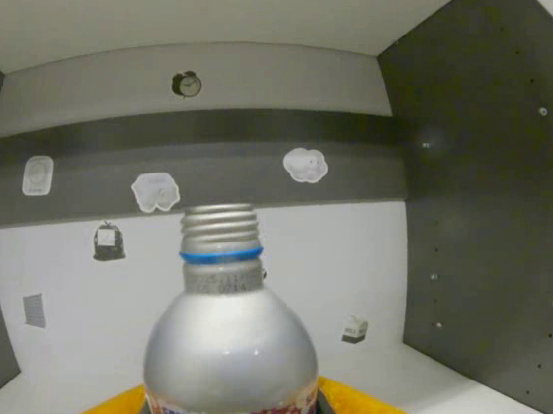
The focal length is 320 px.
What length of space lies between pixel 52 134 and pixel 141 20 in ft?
0.529

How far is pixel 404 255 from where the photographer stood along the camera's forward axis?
35.0 cm

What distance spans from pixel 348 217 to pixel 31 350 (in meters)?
0.389

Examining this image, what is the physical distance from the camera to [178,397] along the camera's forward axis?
0.072 m

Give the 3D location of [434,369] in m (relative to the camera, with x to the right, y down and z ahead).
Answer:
(0.175, 0.186, 0.262)

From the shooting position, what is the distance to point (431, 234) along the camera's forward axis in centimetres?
31.0

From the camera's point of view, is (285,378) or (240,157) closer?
(285,378)

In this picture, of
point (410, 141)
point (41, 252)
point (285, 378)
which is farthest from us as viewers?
point (410, 141)

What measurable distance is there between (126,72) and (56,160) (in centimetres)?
12.8

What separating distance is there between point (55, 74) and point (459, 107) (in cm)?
41.6

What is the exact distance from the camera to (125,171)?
10.82 inches

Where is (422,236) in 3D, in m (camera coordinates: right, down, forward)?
(0.163, 0.033, 0.325)

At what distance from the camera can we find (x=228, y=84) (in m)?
0.309

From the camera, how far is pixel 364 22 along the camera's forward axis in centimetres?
28.6

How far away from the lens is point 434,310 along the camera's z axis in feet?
0.969

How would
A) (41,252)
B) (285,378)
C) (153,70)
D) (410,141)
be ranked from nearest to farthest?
(285,378) < (41,252) < (153,70) < (410,141)

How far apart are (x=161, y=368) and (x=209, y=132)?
0.262 m

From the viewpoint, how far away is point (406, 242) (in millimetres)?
352

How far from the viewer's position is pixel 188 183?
290 mm

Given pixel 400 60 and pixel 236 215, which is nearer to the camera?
pixel 236 215

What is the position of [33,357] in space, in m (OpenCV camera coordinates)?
(-0.263, 0.181, 0.229)

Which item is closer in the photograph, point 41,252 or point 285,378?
point 285,378

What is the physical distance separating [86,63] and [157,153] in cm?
15.7
